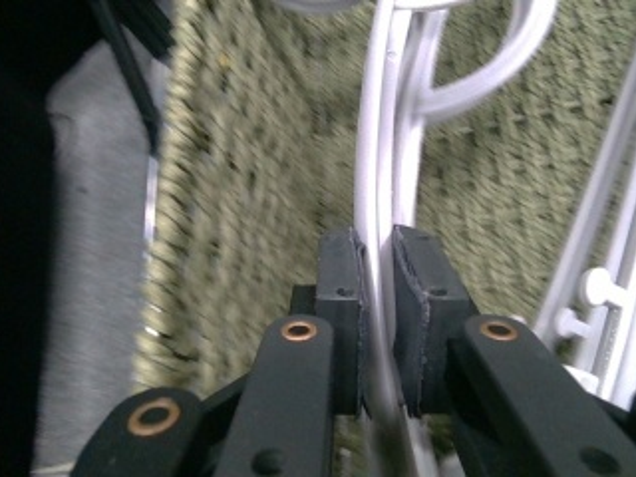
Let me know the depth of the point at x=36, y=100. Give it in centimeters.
Approx. 105 cm

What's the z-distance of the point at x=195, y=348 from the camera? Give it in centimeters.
Approx. 10 cm

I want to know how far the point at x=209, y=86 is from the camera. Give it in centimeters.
Approx. 12 cm

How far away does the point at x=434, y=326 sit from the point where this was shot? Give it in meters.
Approx. 0.07 m

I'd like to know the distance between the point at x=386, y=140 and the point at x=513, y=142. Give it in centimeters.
Approx. 13 cm

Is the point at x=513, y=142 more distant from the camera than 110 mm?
Yes

